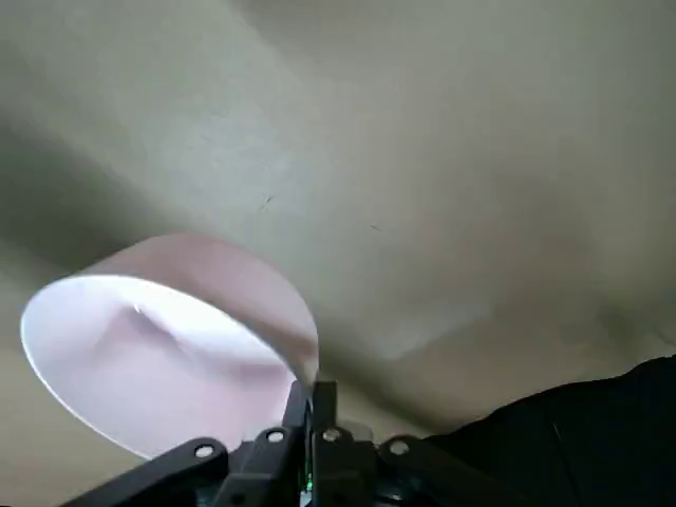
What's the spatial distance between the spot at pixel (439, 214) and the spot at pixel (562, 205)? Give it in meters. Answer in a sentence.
The straight-line distance between the spot at pixel (439, 214) and the spot at pixel (562, 205) is 0.122 meters.
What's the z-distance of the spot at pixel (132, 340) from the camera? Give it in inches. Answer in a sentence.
In camera coordinates, the spot at pixel (132, 340) has a depth of 7.7 inches.
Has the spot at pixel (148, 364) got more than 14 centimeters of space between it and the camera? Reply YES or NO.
YES
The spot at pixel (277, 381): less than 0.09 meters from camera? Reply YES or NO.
NO
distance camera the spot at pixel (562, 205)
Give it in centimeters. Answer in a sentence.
From the lens, the spot at pixel (562, 205) is about 40.2 centimeters away.
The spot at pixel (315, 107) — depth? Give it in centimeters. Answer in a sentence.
Looking through the camera, the spot at pixel (315, 107) is about 31.3 centimeters away.
